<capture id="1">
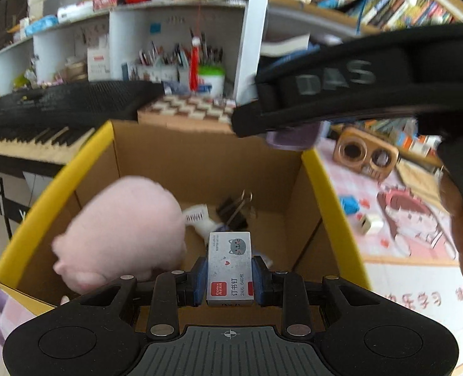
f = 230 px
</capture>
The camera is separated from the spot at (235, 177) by 11 inches.
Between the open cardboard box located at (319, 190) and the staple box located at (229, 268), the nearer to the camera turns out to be the staple box.
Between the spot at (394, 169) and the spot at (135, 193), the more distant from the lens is the spot at (394, 169).
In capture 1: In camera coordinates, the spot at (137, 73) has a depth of 26 inches.
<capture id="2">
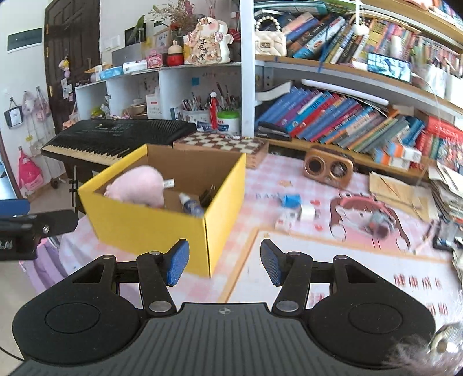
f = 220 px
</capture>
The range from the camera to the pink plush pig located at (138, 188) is 13 inches.
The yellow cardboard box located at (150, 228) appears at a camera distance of 11 inches.
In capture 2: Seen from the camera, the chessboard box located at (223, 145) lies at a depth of 26 inches.
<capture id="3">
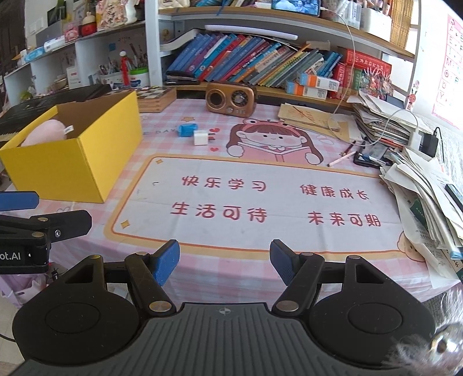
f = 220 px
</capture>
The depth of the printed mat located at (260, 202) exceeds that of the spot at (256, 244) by 2 inches.
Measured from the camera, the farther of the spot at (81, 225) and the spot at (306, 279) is the spot at (81, 225).
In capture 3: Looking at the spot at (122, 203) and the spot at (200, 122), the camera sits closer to the spot at (122, 203).
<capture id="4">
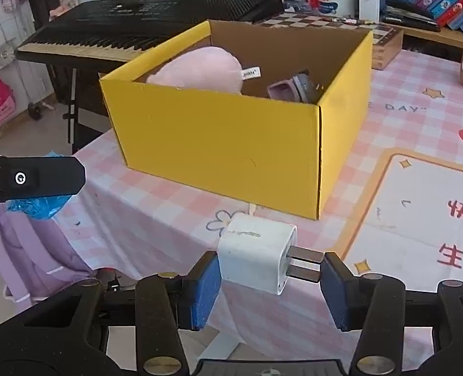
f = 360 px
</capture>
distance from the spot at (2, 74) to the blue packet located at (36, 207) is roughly 101 inches
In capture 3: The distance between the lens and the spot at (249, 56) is 25 inches.
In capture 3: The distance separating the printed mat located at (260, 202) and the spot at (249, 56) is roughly 23 inches.
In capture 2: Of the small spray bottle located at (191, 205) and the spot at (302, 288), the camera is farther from the small spray bottle located at (191, 205).
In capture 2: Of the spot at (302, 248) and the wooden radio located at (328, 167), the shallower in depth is the spot at (302, 248).
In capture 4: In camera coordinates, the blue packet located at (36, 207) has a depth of 6 inches.
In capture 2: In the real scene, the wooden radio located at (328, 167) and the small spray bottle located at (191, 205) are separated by 14 inches, point to point.
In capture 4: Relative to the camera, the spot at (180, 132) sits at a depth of 13 inches.
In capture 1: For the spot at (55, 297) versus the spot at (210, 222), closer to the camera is the spot at (55, 297).
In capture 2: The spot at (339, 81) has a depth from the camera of 25 inches.
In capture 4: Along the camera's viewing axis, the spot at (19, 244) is 37 inches out.
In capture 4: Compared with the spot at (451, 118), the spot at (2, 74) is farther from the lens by 64 inches.
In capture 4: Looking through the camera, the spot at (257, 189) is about 13 inches away.
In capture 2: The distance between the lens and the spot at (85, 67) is 49 inches.
